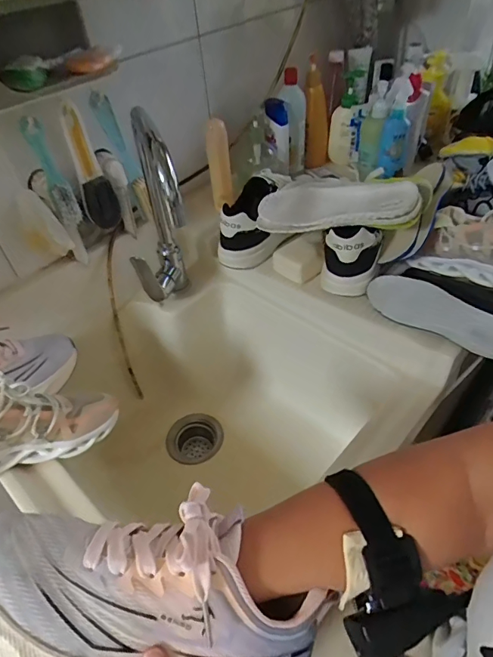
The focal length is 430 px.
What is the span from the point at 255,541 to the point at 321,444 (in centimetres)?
54.1

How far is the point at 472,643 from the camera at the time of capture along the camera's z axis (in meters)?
0.24

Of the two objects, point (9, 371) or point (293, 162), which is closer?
point (9, 371)

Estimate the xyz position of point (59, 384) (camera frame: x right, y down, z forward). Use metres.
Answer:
(-0.277, 0.083, 0.637)

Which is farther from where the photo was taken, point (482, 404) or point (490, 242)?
point (482, 404)

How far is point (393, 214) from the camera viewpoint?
574 millimetres

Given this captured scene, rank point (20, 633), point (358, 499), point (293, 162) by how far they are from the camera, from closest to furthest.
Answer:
point (20, 633)
point (358, 499)
point (293, 162)

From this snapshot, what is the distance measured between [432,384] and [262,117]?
588 mm

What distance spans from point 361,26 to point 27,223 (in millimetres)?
873

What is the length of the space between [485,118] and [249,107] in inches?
27.77

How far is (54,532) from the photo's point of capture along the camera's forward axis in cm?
28.4

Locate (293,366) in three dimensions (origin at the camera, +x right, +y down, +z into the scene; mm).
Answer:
(85, 69, 773)

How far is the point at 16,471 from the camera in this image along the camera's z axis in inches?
21.68

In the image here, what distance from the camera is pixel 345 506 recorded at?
0.962 feet

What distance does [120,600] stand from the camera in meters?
0.26

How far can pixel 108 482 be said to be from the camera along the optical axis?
2.643 feet

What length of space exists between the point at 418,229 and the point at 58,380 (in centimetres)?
58.6

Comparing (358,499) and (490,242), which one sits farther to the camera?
(490,242)

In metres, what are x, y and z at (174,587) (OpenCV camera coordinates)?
(-0.044, 0.156, 0.260)

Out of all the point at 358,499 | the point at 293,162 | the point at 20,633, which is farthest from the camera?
the point at 293,162

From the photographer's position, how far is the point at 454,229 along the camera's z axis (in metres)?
0.64

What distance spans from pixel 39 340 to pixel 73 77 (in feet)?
1.19

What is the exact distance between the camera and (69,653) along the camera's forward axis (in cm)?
24.4
